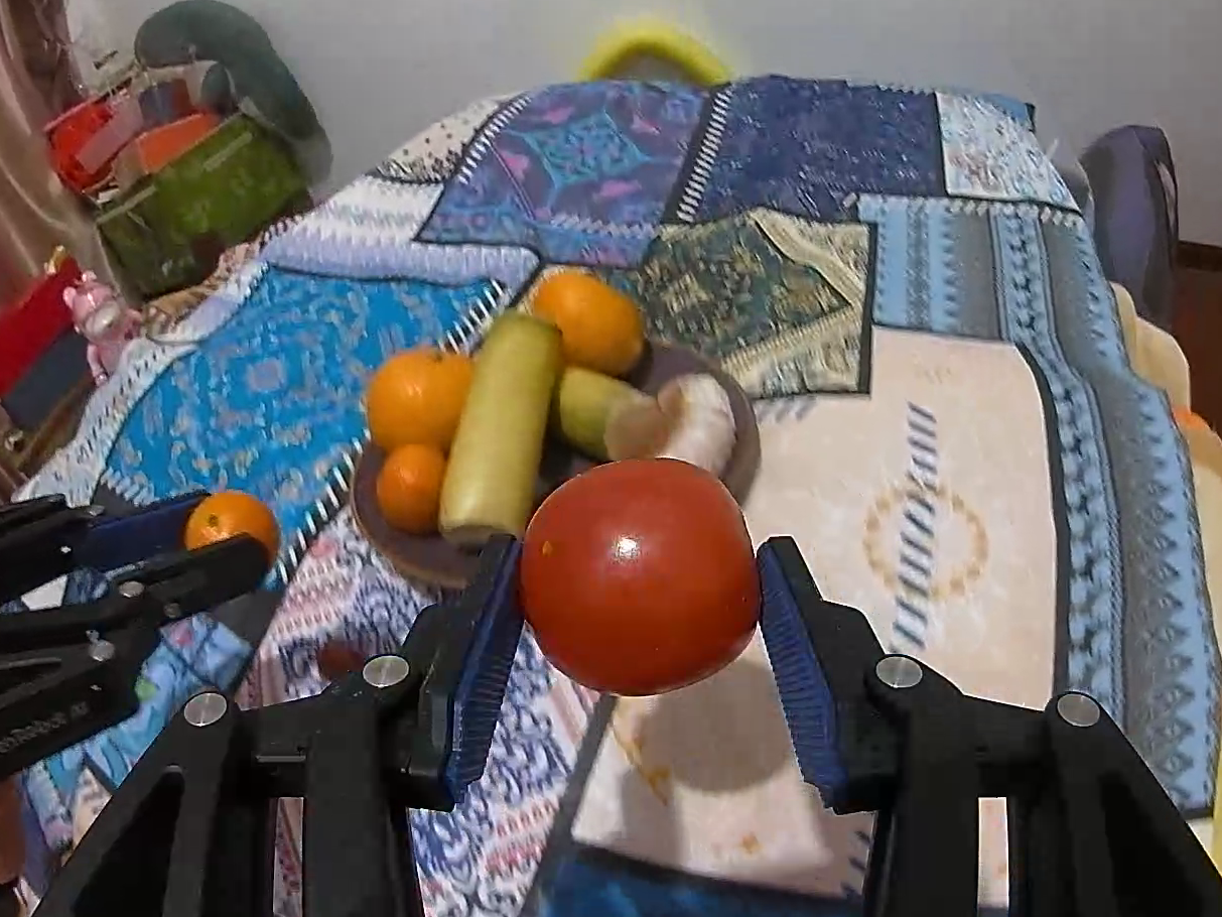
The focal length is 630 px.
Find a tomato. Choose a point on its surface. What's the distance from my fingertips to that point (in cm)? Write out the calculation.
Where the fingertips would meet: pixel (640, 575), depth ≈ 12.9 cm
Tomato: pixel (640, 576), depth ≈ 10.1 cm
Forward = object depth - fingertip depth = 10.1 - 12.9 = -2.8 cm
Right of the fingertips ≈ 0.0 cm
Down from the fingertips ≈ -0.8 cm
Distance = √(forward² + right² + down²) = √((-2.8)² + 0.0² + (-0.8)²) = 2.9 cm
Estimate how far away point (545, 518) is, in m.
0.114
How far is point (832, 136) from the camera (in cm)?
45.0
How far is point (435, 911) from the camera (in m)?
0.152
